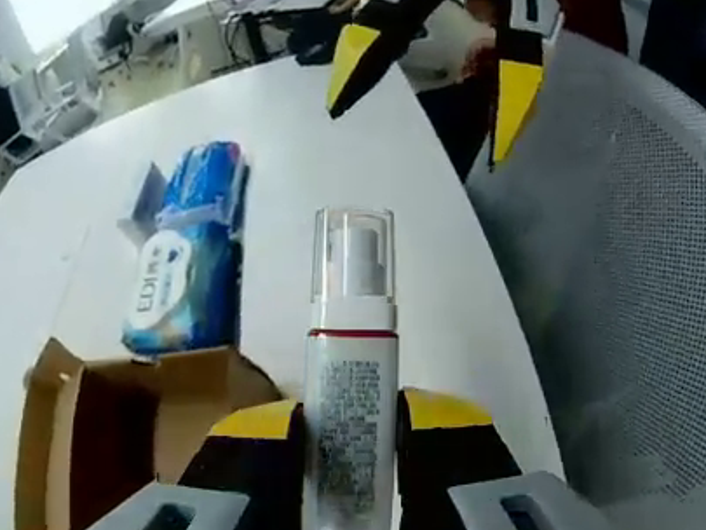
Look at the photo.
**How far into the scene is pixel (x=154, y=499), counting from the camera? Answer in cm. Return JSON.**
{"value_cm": 5.5}

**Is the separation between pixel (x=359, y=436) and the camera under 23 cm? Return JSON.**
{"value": true}

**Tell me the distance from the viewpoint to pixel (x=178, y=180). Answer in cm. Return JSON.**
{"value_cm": 41.9}

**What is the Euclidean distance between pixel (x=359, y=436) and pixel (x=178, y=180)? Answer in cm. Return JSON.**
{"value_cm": 41.9}

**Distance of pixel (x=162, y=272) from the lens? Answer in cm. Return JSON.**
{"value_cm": 32.3}

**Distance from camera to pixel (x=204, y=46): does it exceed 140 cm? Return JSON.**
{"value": true}

